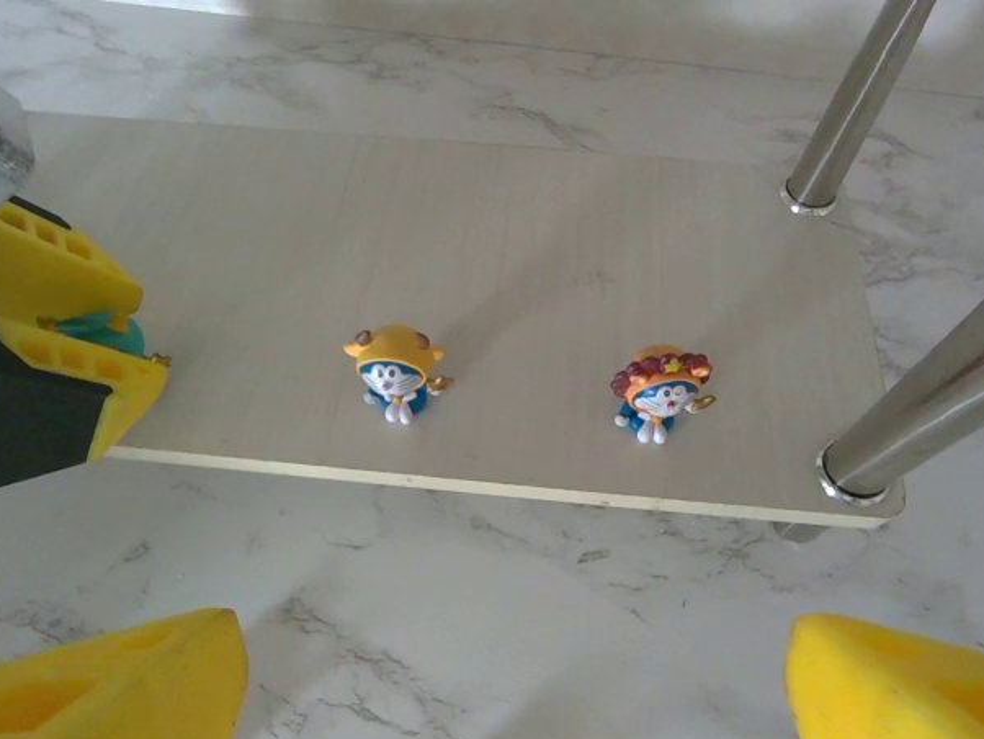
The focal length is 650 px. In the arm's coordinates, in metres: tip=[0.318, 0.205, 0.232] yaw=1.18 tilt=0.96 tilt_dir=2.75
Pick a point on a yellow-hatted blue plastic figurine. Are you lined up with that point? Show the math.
Yellow-hatted blue plastic figurine: at (398, 358)
Going straight down, the gripper lands at: (516, 731)
Error right in the picture ≈ -0.045 m
Error up in the picture ≈ 0.121 m
Picture right, in the arm's axes = (cos(yaw), sin(yaw)) = (cos(1.18), sin(1.18)) = (0.381, 0.925)
Picture up, in the arm's axes = (-sin(yaw), cos(yaw)) = (-0.925, 0.381)
Move = error right × picture right + error up × picture up = -0.045 × (0.381, 0.925) + 0.121 × (-0.925, 0.381) = (-0.129, 0.004) m
New position = tip + move = (0.318, 0.205) + (-0.129, 0.004) = (0.189, 0.209) m
Length of the move = √((-0.129)² + 0.004²) = 0.129 m
Lined up (within 0.02 m)? 0.129 ≥ 0.02, so no
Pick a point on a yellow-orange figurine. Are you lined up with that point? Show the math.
Yellow-orange figurine: at (659, 385)
Going straight down, the gripper lands at: (516, 731)
Error right in the picture ≈ 0.054 m
Error up in the picture ≈ 0.111 m
Picture right, in the arm's axes = (cos(yaw), sin(yaw)) = (cos(1.18), sin(1.18)) = (0.381, 0.925)
Picture up, in the arm's axes = (-sin(yaw), cos(yaw)) = (-0.925, 0.381)
Move = error right × picture right + error up × picture up = 0.054 × (0.381, 0.925) + 0.111 × (-0.925, 0.381) = (-0.082, 0.092) m
New position = tip + move = (0.318, 0.205) + (-0.082, 0.092) = (0.236, 0.297) m
Length of the move = √((-0.082)² + 0.092²) = 0.123 m
Lined up (within 0.02 m)? 0.123 ≥ 0.02, so no
